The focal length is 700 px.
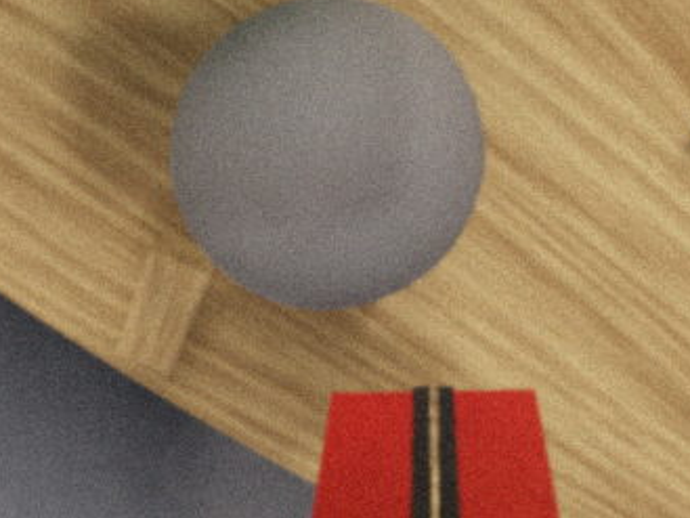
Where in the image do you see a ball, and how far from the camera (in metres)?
(328, 152), 0.115 metres

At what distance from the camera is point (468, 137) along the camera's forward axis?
0.421ft

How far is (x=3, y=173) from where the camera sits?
0.193 m

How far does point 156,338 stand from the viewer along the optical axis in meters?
0.199

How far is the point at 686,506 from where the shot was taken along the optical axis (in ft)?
0.768

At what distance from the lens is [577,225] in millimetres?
185

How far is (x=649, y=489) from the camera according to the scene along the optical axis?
0.231m

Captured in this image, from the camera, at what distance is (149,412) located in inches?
26.69

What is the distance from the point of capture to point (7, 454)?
53.8cm

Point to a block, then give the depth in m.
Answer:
[164, 303], 0.192 m
